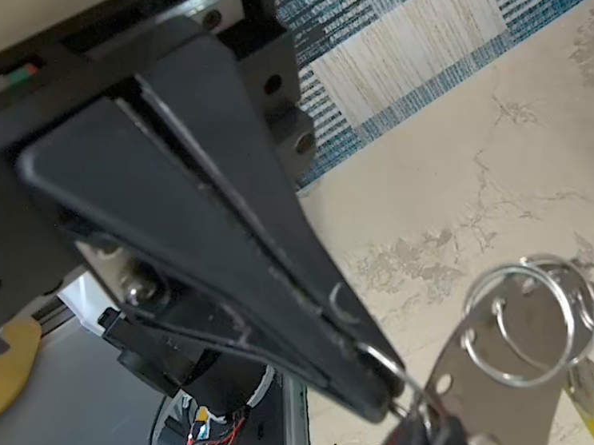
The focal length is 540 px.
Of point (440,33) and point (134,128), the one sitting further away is point (440,33).
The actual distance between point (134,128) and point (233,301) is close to 3.8 centimeters.
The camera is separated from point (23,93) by 12.0 centimeters.
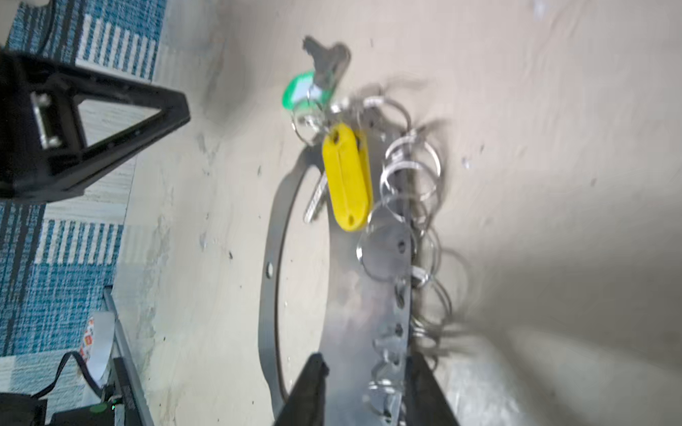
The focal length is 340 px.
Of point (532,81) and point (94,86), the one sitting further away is point (94,86).
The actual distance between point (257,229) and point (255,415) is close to 10.1 centimeters.
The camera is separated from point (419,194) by 13.2 centimeters.
